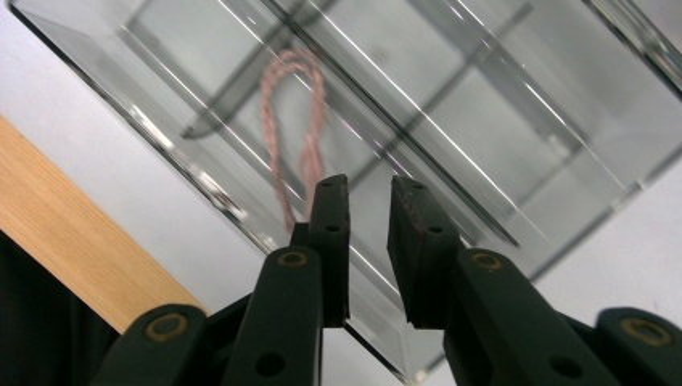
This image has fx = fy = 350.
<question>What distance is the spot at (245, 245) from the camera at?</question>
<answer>I'd estimate 16.3 centimeters.</answer>
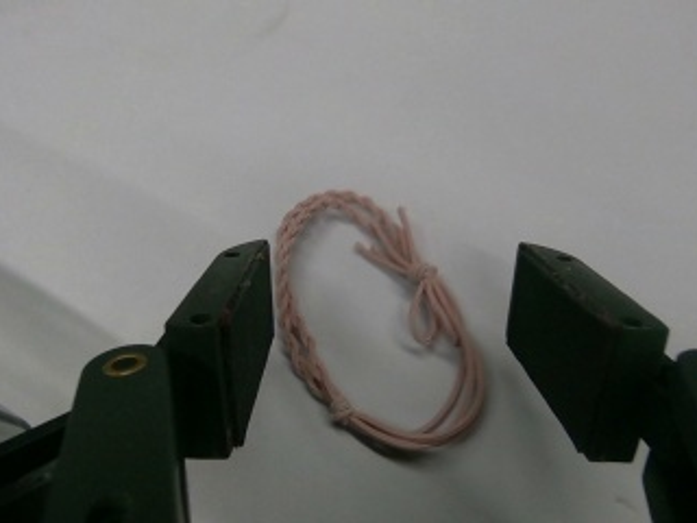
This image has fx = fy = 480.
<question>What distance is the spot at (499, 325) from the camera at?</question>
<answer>I'd estimate 11.6 centimeters.</answer>
